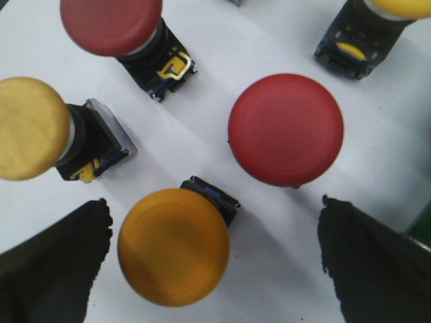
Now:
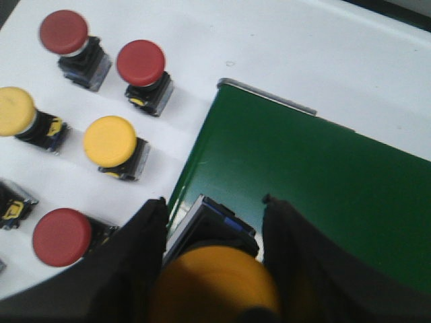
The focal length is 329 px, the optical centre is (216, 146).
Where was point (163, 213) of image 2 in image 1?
on the gripper
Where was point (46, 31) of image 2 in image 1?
out of view
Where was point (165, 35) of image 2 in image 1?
out of view
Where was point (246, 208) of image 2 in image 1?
out of view
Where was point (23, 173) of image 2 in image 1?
[180, 22]
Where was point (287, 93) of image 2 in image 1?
out of view
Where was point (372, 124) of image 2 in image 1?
out of view
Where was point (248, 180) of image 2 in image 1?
out of view
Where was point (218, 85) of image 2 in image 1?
out of view
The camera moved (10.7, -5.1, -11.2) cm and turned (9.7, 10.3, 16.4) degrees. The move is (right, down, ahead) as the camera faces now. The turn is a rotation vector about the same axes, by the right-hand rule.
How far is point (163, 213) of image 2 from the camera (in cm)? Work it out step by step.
Same point in image 1: it moves with the camera, so can't triangulate
Depth by eye: about 12.5 cm
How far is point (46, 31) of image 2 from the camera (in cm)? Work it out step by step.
Same point in image 1: out of view, so can't triangulate
Depth by eye: about 25.9 cm
